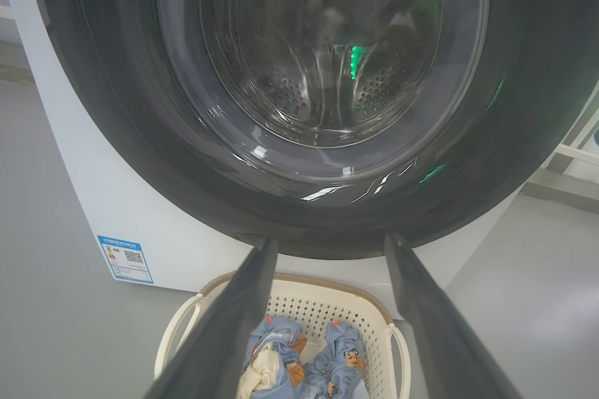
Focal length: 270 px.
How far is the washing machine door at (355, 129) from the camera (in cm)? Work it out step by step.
True size ≈ 47.1 cm
Edges: (100, 129), (568, 129)
Size in the image = 568 - 100 = 468 px
Depth = focal length · true size / size in the image = 270 · 47.1 / 468 = 27.2 cm
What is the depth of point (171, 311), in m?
0.485
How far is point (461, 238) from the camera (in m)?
0.413
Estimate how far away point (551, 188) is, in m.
1.280
